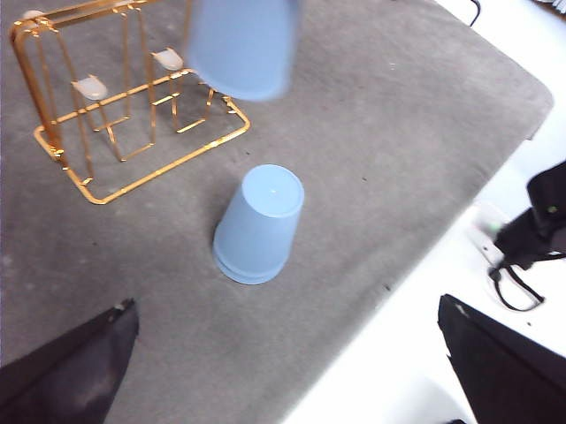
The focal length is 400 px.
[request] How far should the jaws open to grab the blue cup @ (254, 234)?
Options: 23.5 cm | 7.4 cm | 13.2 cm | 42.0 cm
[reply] 7.4 cm
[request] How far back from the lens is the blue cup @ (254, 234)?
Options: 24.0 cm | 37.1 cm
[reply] 37.1 cm
